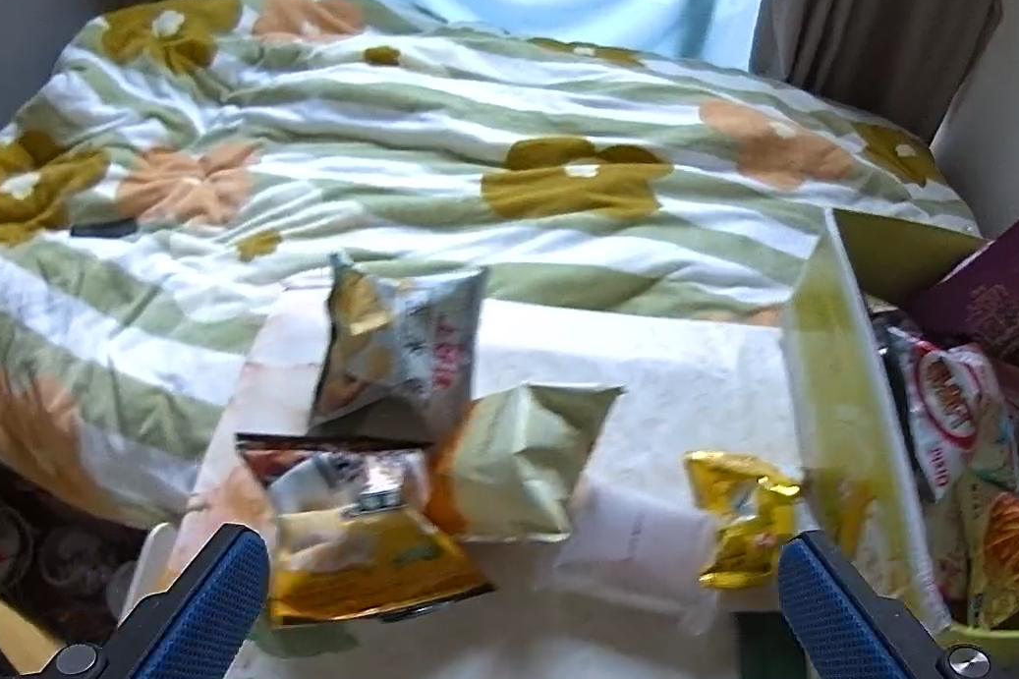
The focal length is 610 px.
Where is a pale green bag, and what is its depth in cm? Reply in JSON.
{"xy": [527, 467], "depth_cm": 30.2}
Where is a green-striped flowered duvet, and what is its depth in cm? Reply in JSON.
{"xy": [428, 152], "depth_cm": 90.1}
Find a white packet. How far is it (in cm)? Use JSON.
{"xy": [630, 545], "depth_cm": 31.7}
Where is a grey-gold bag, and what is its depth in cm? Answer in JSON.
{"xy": [398, 354], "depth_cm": 34.6}
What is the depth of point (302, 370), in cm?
41.0
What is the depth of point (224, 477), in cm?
35.1
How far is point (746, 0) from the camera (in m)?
1.292
